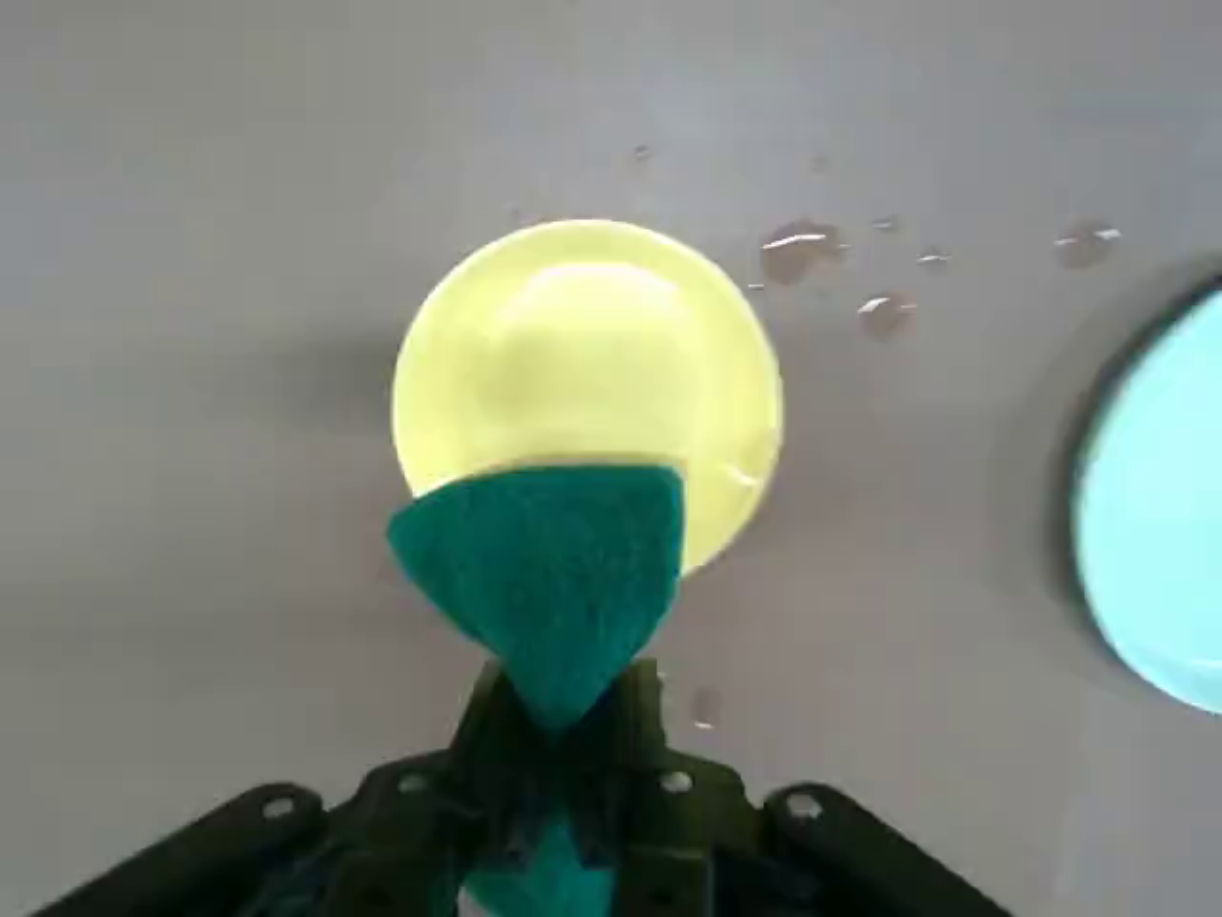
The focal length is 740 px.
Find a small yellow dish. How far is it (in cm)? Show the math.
Pixel: (617, 306)
Edges: (411, 327), (780, 433)
Size in pixels = sqrt((780 - 411)^2 + (433 - 327)^2) = 384 px
Actual size ≈ 11.7 cm
Depth = focal length * actual size / size in pixels = 740 * 11.7 / 384 = 22.5 cm
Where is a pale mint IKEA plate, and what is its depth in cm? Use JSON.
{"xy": [1148, 497], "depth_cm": 27.9}
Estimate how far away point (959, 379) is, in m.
0.27
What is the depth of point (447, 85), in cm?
24.3
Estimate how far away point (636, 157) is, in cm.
25.0
